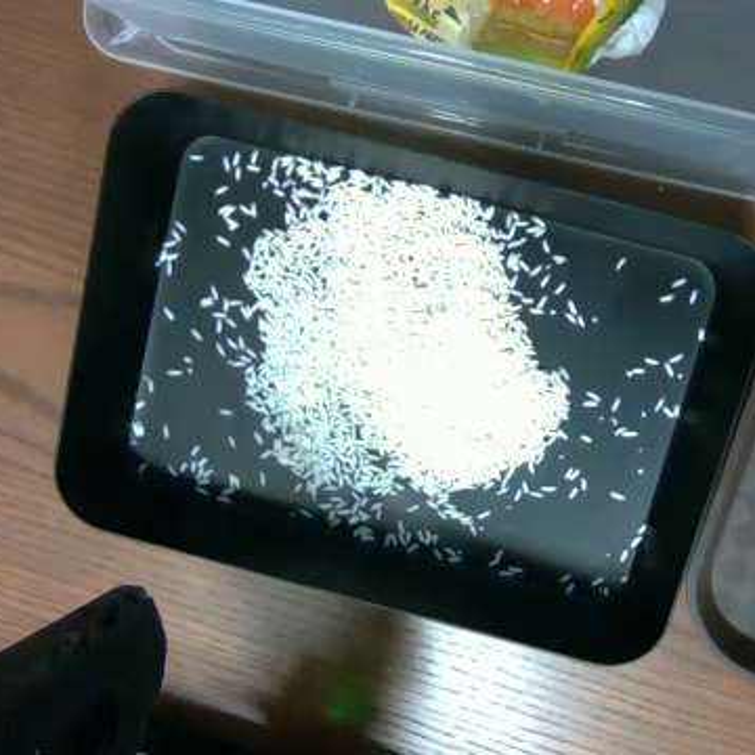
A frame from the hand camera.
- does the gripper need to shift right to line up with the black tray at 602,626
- Yes.
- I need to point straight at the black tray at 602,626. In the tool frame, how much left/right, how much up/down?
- 6.6 cm to the right / 16.7 cm down.
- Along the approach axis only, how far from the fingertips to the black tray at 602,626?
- ~16.0 cm.
